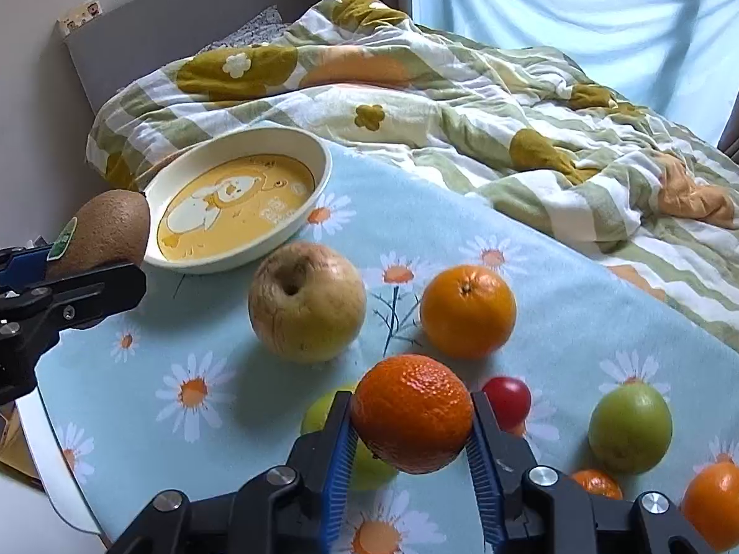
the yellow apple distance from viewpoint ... 19.5 cm.
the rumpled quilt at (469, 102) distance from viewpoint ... 76.6 cm.
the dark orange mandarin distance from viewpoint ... 9.5 cm.
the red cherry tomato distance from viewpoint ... 19.9 cm.
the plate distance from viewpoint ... 31.4 cm.
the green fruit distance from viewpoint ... 16.9 cm.
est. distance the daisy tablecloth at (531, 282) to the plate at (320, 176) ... 19.7 cm.
